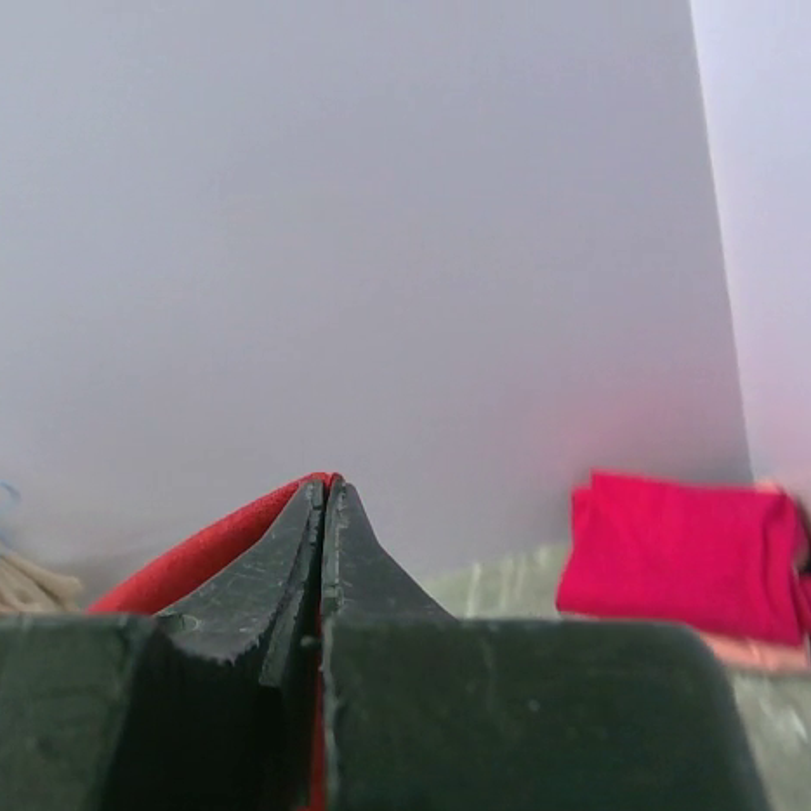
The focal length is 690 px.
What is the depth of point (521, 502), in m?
0.89
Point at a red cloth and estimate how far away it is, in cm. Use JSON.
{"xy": [704, 556], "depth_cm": 70.2}
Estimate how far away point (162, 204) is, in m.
0.69
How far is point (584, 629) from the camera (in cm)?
3.3
